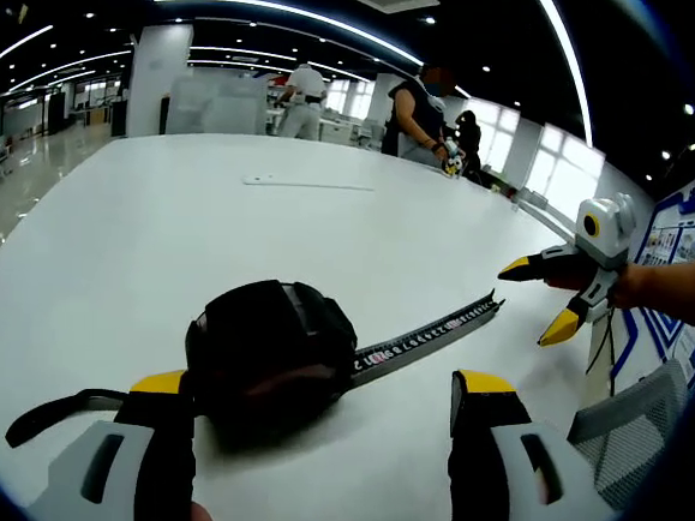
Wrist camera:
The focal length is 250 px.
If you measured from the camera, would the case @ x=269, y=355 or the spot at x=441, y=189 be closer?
The case @ x=269, y=355

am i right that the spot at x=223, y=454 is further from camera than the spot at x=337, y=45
No

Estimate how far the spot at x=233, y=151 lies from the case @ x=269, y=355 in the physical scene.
696 millimetres

